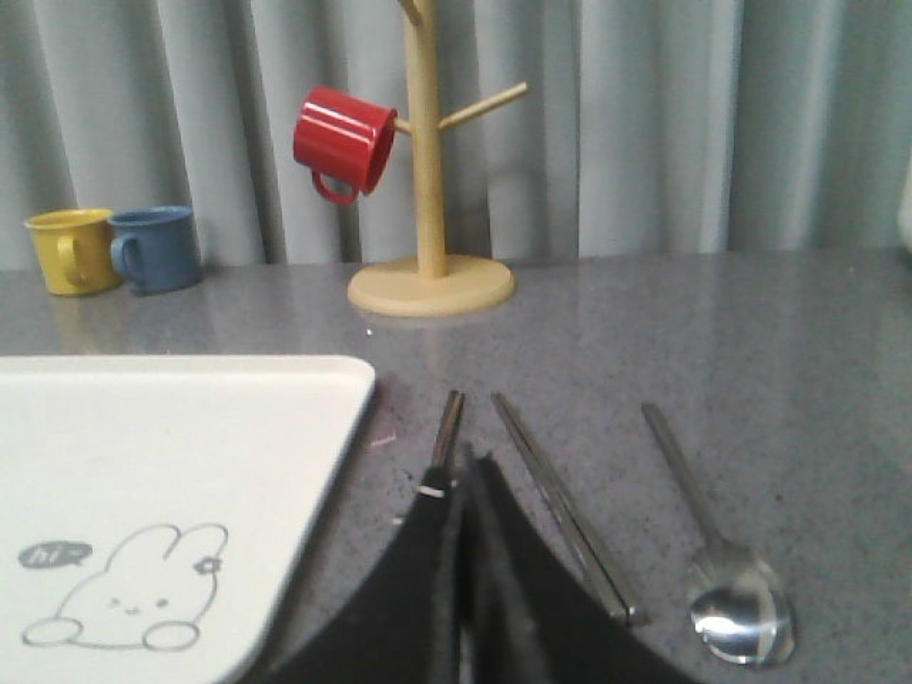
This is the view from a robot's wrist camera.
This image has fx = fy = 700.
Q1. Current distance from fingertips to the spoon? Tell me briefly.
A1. Looks like 18.3 cm.

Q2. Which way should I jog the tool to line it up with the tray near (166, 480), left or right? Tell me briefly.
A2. Left, judging by the image.

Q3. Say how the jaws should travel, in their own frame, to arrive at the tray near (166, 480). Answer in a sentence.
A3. Go 14.8 cm to the left, 12.6 cm down and 20.5 cm forward.

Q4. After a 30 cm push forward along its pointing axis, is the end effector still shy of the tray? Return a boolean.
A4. False

